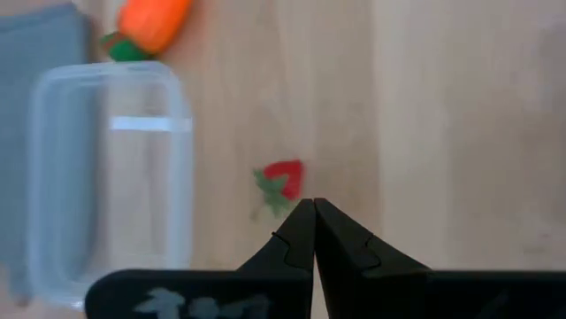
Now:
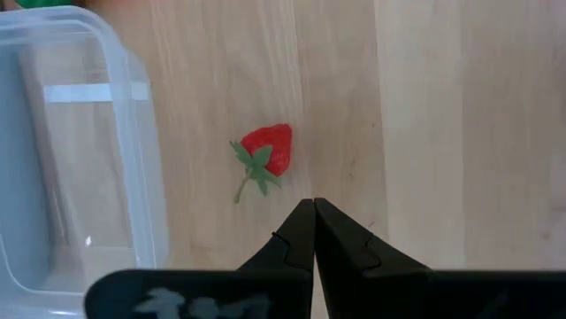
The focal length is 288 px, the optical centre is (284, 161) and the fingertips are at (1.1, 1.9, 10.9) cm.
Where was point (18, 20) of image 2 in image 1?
[105, 69]
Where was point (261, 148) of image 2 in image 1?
[279, 176]
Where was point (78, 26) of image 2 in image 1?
[151, 75]
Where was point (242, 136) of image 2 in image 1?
[264, 166]
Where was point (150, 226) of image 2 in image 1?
[177, 236]
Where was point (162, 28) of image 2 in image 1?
[209, 79]
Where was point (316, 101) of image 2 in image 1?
[325, 144]
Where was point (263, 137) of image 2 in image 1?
[281, 168]
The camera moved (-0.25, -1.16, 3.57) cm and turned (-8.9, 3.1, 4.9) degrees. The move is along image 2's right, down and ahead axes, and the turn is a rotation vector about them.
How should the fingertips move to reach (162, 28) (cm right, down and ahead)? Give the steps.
Match in image 1: (209, 79)
Lens distortion: small, but the point shifts too little to triangulate reliably
Depth ≈ 17.6 cm
Right of the camera ≈ -7.6 cm
Down from the camera ≈ -8.2 cm
Offset = (right, down, depth) − fingertips = (-7.6, -8.2, 17.6) − (1.1, 1.9, 10.9) = (-8.7, -10.1, 6.7) cm
Between the fingers? no
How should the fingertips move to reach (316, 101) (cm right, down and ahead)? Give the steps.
Match in image 1: (325, 144)
Lens distortion: small, but the point shifts too little to triangulate reliably
Depth ≈ 16.8 cm
Right of the camera = (x − centre x) × depth / focal length = (316 − 284) × 16.8 / 288 = 1.9 cm
Down from the camera = (y − centre y) × depth / focal length = (101 − 161) × 16.8 / 288 = -3.5 cm
Offset = (right, down, depth) − fingertips = (1.9, -3.5, 16.8) − (1.1, 1.9, 10.9) = (0.8, -5.4, 5.9) cm
Between the fingers? no
